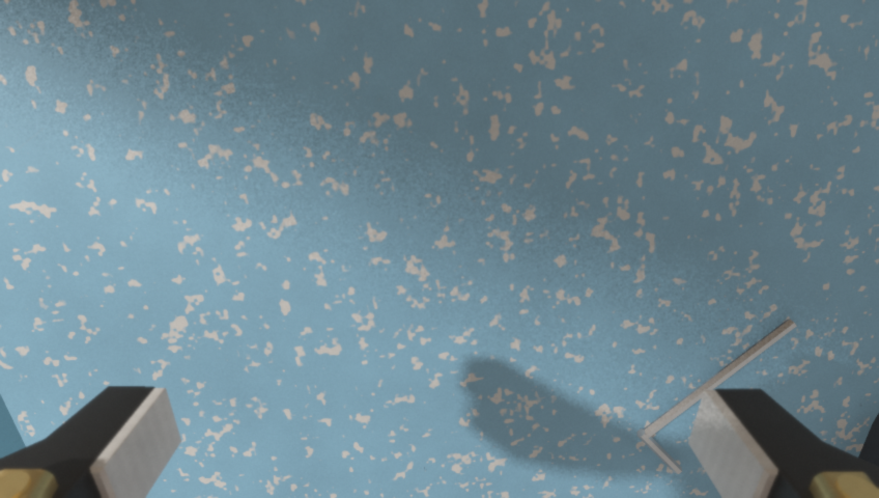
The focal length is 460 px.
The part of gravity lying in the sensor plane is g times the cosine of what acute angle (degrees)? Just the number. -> 73
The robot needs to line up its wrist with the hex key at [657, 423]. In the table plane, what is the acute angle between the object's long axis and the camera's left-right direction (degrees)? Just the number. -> 44
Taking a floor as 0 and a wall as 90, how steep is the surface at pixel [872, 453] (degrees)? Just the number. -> 90
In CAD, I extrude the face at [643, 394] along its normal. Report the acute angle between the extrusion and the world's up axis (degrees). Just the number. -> 0
